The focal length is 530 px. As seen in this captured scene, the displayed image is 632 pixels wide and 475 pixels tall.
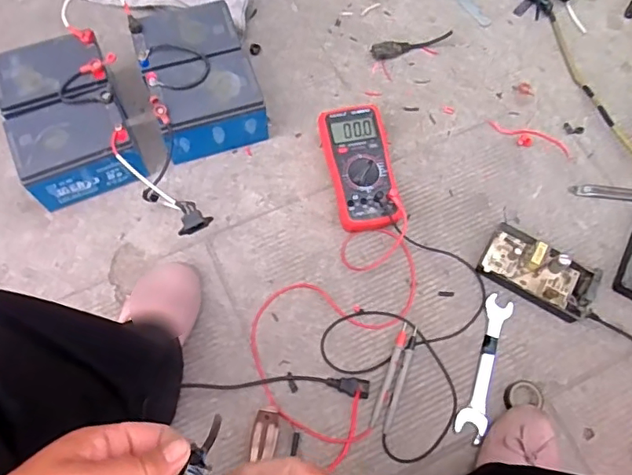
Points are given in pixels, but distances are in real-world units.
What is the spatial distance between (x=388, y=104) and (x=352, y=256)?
0.874 feet

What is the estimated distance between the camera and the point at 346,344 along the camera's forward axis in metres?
0.713

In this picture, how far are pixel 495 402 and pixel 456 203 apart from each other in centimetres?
28.6

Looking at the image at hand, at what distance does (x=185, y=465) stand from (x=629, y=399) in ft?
2.045

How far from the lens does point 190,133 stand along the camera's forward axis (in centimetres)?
75.4

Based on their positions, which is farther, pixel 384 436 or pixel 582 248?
pixel 582 248

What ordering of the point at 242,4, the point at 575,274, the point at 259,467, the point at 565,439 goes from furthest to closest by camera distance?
the point at 242,4, the point at 575,274, the point at 565,439, the point at 259,467

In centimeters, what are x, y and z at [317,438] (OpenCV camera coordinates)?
(0.2, 25.1, 66.7)

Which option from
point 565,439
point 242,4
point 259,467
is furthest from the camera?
point 242,4

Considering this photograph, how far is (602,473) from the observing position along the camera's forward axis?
65.3 centimetres

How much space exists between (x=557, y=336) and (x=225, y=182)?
516 millimetres

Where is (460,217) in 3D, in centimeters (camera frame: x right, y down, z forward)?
(21.3, -3.0, 78.8)

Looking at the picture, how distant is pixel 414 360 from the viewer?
0.702 m

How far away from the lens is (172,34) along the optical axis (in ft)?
2.556

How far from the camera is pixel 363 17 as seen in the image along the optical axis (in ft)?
3.030

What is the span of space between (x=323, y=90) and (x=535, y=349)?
0.503 m

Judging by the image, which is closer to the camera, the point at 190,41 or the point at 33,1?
the point at 190,41

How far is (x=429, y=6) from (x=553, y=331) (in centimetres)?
58.7

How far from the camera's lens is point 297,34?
91.3 centimetres

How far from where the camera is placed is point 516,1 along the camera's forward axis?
3.094 ft

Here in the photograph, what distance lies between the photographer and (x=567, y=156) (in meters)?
0.825

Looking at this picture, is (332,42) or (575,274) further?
(332,42)

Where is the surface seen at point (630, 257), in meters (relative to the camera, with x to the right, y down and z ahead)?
(0.440, 0.028, 0.747)
